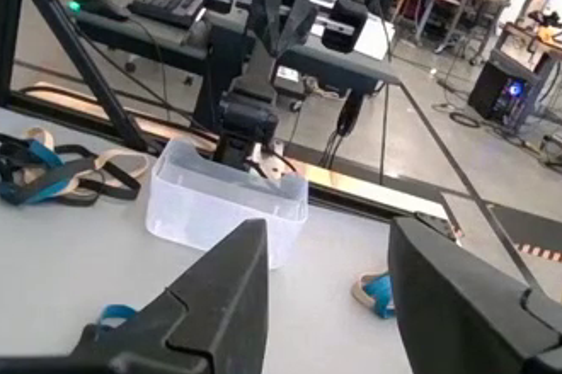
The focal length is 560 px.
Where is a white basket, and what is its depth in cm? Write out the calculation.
Location: (193, 209)
Endpoints: (150, 182), (300, 228)
Apparent size = √((300 - 150)² + (228 - 182)²) = 157 px
Physical size ≈ 18.6 cm
Depth = focal length × physical size / apparent size = 560 × 18.6 / 157 = 66.3 cm
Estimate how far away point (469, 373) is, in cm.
7.2
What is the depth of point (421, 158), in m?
3.729
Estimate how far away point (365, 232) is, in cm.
86.5
